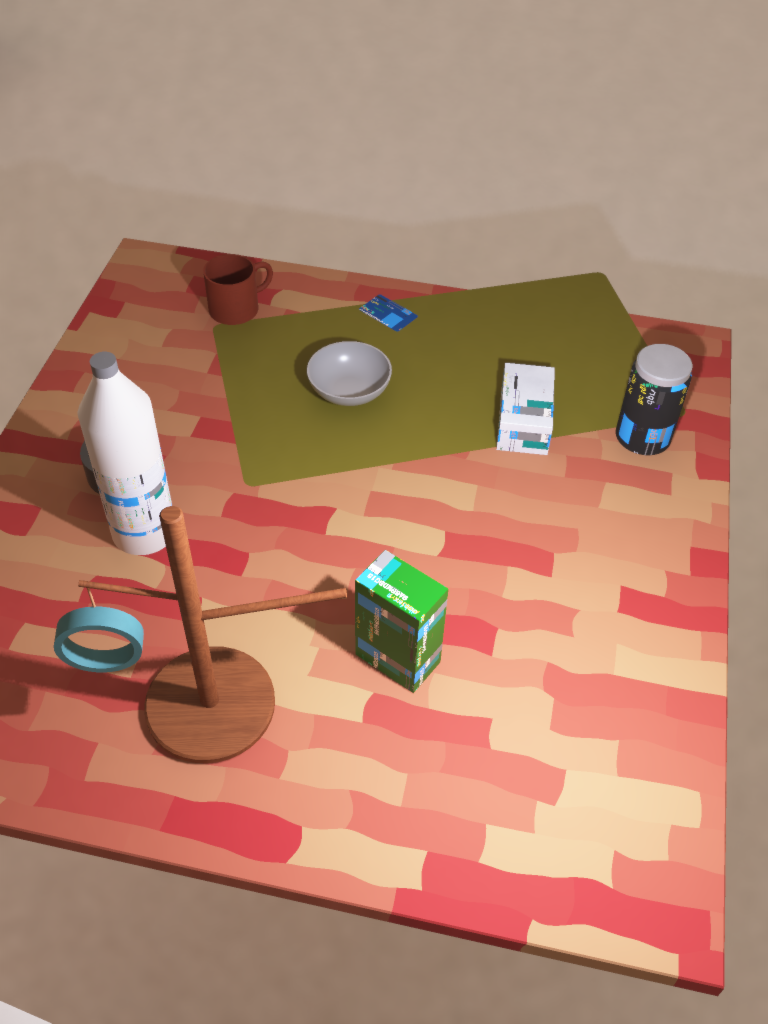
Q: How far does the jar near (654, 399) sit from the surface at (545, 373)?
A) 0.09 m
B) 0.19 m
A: B
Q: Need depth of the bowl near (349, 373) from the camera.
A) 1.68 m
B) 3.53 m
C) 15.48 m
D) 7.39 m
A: A
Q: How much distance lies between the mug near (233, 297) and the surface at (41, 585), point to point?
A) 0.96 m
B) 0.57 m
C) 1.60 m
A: B
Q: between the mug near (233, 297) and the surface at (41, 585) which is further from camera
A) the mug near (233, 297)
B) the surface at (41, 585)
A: A
